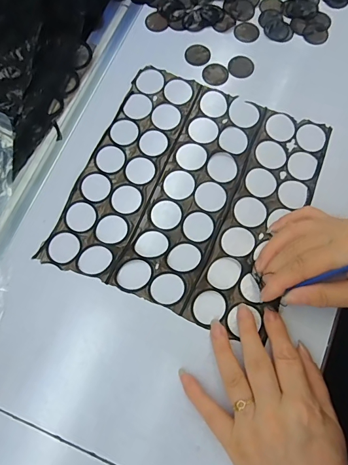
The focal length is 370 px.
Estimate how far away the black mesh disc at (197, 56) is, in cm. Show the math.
Opposite edges: (184, 55), (210, 55)
Real size: about 2.9 cm
Size in pixels = 210 - 184 = 26 px
Distance from the camera = focal length * real size / size in pixels = 370 * 2.9 / 26 = 41.3 cm
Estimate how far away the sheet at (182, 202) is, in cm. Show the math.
Opposite edges: (52, 230), (263, 315)
Real size: about 22.1 cm
Size in pixels = sqrt((263 - 52)^2 + (315 - 230)^2) = 227 px
Distance from the camera = focal length * real size / size in pixels = 370 * 22.1 / 227 = 36.0 cm
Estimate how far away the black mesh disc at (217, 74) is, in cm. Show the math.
Opposite edges: (201, 75), (228, 75)
Real size: about 2.9 cm
Size in pixels = 228 - 201 = 27 px
Distance from the camera = focal length * real size / size in pixels = 370 * 2.9 / 27 = 39.7 cm
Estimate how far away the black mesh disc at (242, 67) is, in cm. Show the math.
Opposite edges: (227, 67), (254, 67)
Real size: about 2.9 cm
Size in pixels = 254 - 227 = 27 px
Distance from the camera = focal length * real size / size in pixels = 370 * 2.9 / 27 = 39.7 cm
